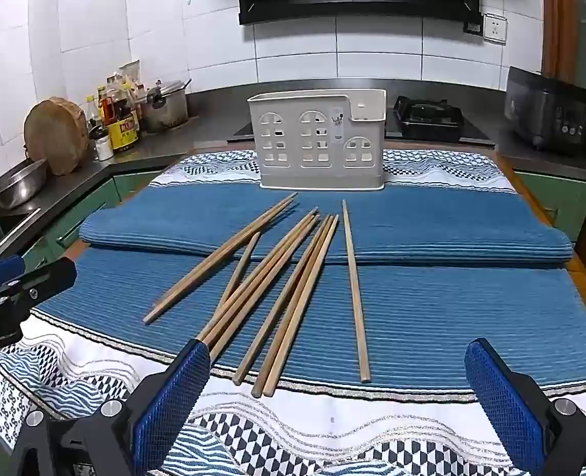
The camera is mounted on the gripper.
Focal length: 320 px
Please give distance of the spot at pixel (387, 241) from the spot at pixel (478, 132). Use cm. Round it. about 72 centimeters
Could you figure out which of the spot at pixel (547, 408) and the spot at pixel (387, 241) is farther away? the spot at pixel (387, 241)
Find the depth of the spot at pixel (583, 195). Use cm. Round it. about 60 centimeters
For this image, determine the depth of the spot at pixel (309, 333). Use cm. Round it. about 26 centimeters
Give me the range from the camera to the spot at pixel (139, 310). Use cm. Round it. about 30 centimeters
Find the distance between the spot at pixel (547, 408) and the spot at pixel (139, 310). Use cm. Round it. about 34 centimeters
